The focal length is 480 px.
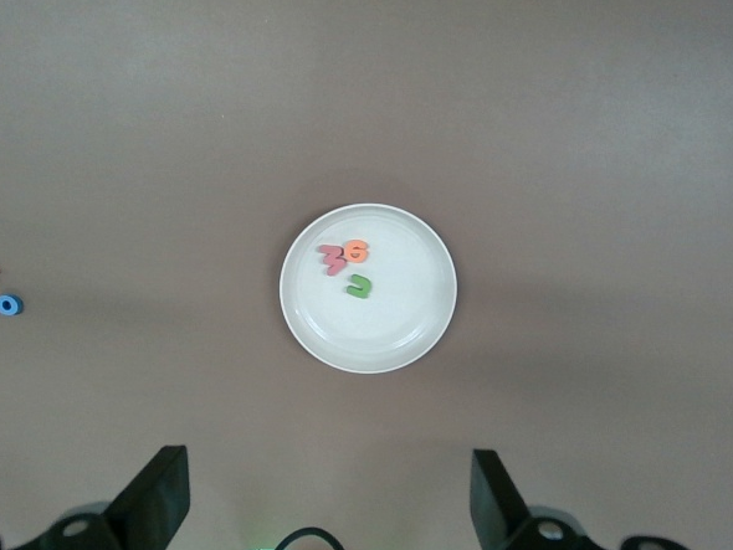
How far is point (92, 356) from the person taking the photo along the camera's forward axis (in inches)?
22.93

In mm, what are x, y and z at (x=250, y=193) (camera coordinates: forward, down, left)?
(534, -91, 129)

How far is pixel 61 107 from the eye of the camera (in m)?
0.510

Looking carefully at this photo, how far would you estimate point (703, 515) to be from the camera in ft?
2.105

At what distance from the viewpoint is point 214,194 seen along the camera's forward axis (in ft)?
1.752

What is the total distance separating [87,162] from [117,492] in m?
0.430

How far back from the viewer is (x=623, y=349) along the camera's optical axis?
22.93 inches

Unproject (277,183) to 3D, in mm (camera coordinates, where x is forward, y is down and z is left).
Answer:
(532, -101, 98)

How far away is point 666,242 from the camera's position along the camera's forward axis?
550 mm

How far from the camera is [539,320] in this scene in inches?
22.54

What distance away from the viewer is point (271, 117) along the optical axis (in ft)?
1.687

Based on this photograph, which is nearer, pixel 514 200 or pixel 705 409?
pixel 514 200

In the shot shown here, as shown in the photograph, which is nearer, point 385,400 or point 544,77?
point 544,77

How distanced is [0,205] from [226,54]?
308 mm

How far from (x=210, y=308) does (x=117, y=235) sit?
5.22 inches

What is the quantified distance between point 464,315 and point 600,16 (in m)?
0.346

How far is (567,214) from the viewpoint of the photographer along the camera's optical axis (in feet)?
1.777

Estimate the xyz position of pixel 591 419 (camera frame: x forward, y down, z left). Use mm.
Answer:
(605, 184, -287)

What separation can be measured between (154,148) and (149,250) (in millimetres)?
114

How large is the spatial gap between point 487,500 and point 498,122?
463mm

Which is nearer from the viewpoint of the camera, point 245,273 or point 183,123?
point 183,123
